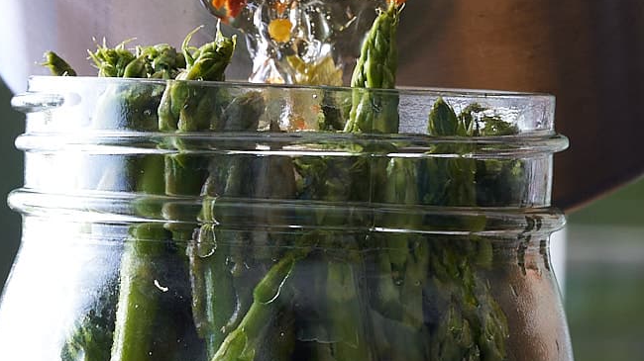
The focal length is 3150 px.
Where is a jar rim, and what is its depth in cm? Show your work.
Location: (279, 107)
Edges: (12, 102), (568, 144)
Size in pixels = sqrt((568 - 12)^2 + (144 - 102)^2) = 558 px
Physical size ≈ 9.0 cm
Depth = focal length * physical size / size in pixels = 3150 * 9.0 / 558 = 50.8 cm
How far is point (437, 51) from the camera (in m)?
0.577
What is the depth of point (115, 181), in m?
0.508
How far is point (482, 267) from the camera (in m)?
0.515
